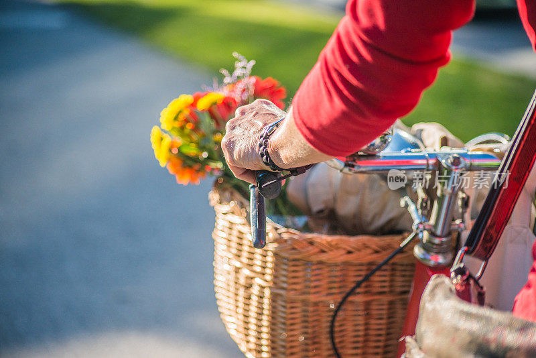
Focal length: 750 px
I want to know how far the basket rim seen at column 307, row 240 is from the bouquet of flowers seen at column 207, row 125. approximately 0.258 meters
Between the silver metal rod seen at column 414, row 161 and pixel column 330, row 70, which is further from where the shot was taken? the silver metal rod seen at column 414, row 161
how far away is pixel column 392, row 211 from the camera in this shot approximately 1.099 meters
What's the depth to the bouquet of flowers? approximately 1.121 meters
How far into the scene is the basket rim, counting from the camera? approximately 0.978 meters
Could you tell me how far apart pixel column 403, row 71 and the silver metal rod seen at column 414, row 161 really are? approximately 0.239 meters
